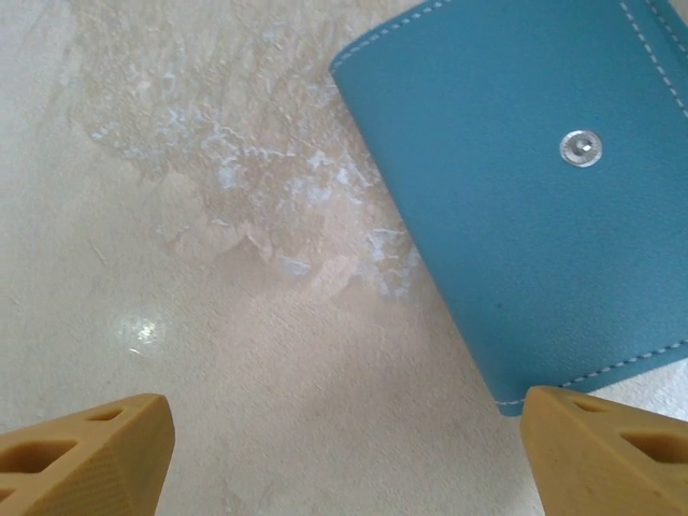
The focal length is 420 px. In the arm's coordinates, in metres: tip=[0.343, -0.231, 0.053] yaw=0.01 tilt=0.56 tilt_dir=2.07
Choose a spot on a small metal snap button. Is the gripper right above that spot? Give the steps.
Small metal snap button: pixel (582, 145)
Where the gripper would land: (376, 371)
Gap right in the picture ≈ 0.053 m
Gap up in the picture ≈ 0.060 m
Picture right, in the arm's axes = (cos(yaw), sin(yaw)) = (cos(0.01), sin(0.01)) = (1.000, 0.010)
Picture up, in the arm's axes = (-sin(yaw), cos(yaw)) = (-0.010, 1.000)
Move = gap right × picture right + gap up × picture up = 0.053 × (1.000, 0.010) + 0.060 × (-0.010, 1.000) = (0.052, 0.061) m
Target = tip + move = (0.343, -0.231) + (0.052, 0.061) = (0.395, -0.170) m
Distance to move = √(0.052² + 0.061²) = 0.080 m
Lined up (within 0.02 m)? 0.080 ≥ 0.02, so no
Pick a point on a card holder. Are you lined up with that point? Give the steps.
Card holder: pixel (521, 124)
Where the gripper would land: (376, 371)
Gap right in the picture ≈ 0.040 m
Gap up in the picture ≈ 0.067 m
Picture right, in the arm's axes = (cos(yaw), sin(yaw)) = (cos(0.01), sin(0.01)) = (1.000, 0.010)
Picture up, in the arm's axes = (-sin(yaw), cos(yaw)) = (-0.010, 1.000)
Move = gap right × picture right + gap up × picture up = 0.040 × (1.000, 0.010) + 0.067 × (-0.010, 1.000) = (0.039, 0.067) m
Target = tip + move = (0.343, -0.231) + (0.039, 0.067) = (0.382, -0.164) m
Distance to move = √(0.039² + 0.067²) = 0.078 m
Lined up (within 0.02 m)? 0.078 ≥ 0.02, so no
